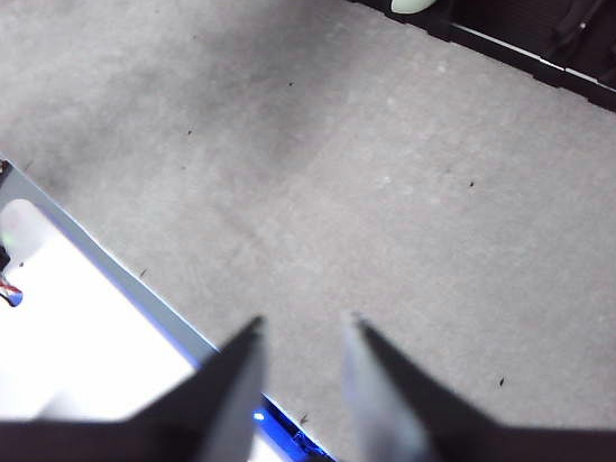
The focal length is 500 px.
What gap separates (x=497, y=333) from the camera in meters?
0.402

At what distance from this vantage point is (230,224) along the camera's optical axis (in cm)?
50.3

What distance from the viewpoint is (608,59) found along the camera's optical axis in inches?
16.93

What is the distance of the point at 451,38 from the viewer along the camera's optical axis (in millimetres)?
485

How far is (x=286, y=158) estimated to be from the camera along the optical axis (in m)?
0.505

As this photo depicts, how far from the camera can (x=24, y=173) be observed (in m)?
0.603

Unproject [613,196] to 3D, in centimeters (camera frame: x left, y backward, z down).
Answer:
(-24.5, -40.6, -2.8)

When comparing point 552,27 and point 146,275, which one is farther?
point 146,275

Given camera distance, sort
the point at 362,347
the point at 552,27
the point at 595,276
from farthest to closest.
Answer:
the point at 552,27 > the point at 595,276 > the point at 362,347

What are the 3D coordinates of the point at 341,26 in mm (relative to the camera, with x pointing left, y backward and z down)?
(-35, -533, -216)

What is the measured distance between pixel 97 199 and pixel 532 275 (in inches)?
17.55

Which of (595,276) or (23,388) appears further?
(23,388)

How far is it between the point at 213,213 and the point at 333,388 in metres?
0.209

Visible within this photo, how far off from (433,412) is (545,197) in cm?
38.5

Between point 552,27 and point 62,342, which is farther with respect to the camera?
point 62,342

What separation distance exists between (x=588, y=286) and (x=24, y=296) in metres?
0.547

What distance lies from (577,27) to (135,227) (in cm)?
44.2

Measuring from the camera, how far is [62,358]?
51.3 cm

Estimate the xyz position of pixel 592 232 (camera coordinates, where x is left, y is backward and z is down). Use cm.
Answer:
(-22.7, -40.3, 0.1)

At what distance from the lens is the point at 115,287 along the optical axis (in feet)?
1.713

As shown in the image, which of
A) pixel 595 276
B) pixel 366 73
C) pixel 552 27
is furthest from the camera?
pixel 366 73

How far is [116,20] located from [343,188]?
38.6cm

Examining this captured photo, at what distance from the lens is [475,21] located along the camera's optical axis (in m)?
0.479
